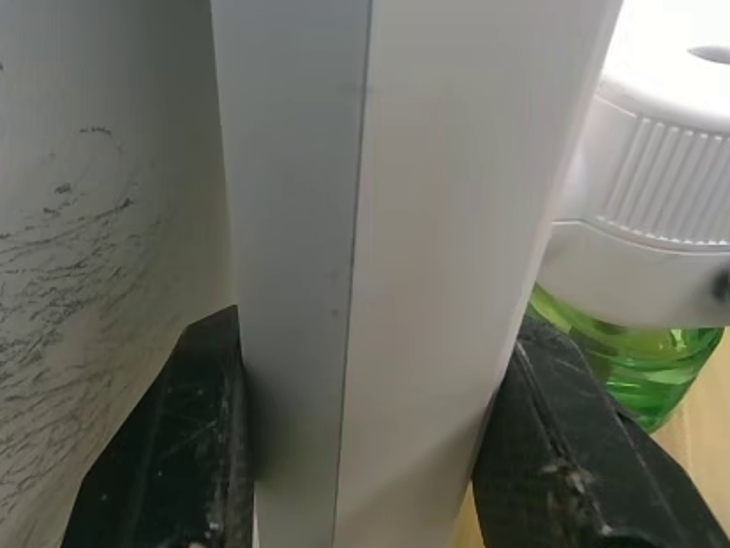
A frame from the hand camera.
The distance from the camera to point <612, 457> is 6.4 centimetres.
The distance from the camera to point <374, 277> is 6.4 centimetres.
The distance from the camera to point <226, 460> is 6.2 centimetres.
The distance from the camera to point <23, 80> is 7.0 centimetres.
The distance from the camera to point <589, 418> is 6.7 centimetres.
